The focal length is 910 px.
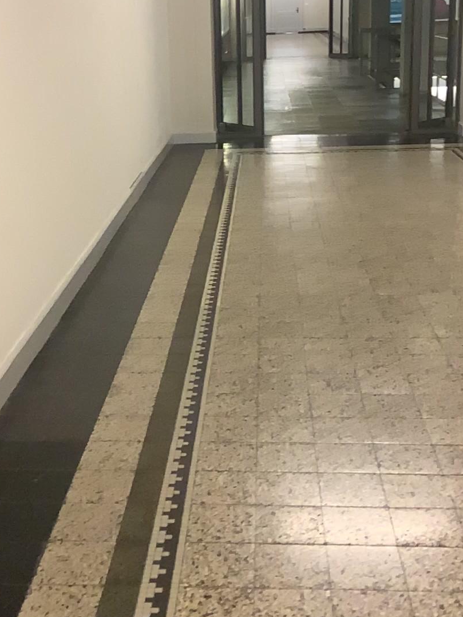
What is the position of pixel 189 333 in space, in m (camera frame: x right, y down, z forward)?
(-0.20, 0.11, 4.27)

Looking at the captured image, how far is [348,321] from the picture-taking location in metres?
4.39

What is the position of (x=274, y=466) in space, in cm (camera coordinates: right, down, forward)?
(14, 52, 311)

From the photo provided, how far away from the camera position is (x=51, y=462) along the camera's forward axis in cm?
314

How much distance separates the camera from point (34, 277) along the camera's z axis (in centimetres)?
427

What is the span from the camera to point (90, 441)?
3.29 meters

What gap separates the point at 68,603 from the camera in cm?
244

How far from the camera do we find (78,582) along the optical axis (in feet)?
8.27

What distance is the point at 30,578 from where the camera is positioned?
2.54 meters

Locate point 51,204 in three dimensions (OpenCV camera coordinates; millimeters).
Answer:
(-906, -520, 4540)

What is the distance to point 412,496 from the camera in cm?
292

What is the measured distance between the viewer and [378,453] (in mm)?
3179
